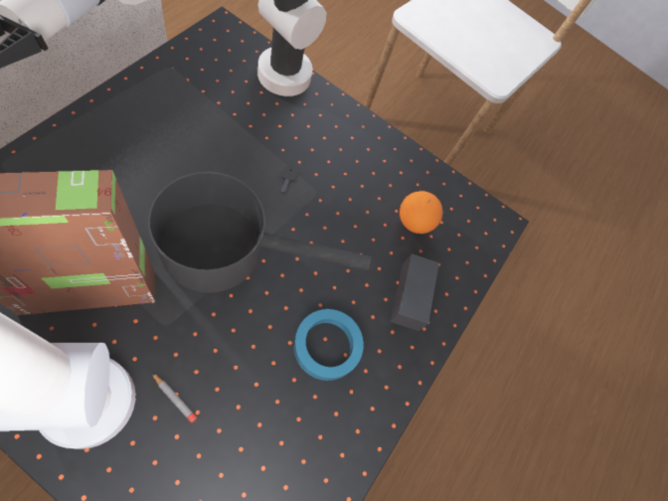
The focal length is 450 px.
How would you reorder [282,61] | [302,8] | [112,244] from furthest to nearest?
[282,61]
[302,8]
[112,244]

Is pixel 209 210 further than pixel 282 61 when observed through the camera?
No

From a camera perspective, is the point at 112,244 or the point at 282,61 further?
the point at 282,61

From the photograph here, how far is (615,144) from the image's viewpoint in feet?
6.628

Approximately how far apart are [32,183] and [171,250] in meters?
0.299

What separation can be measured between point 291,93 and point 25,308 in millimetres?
606

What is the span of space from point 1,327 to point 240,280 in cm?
41.5

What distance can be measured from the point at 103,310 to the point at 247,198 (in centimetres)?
27.7

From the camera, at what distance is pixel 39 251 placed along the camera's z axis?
1.634 ft

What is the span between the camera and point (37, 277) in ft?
1.821

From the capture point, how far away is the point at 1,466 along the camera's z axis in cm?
109.6

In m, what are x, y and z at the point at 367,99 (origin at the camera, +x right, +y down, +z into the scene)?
(0.123, -0.563, 1.694)

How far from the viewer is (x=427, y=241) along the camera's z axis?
2.780ft

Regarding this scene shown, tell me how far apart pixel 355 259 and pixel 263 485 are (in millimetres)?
339

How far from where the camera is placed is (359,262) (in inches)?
26.13

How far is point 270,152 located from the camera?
33.97 inches

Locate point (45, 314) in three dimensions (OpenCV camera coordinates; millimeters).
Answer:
(-426, 94, 662)

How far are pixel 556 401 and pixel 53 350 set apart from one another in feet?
4.810

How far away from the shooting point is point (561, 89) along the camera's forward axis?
2.107m

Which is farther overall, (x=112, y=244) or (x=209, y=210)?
(x=209, y=210)

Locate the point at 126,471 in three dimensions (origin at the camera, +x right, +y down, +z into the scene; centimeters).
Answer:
(-27.7, 29.5, 60.0)

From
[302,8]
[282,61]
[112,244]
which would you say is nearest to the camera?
[112,244]

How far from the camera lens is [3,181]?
443mm
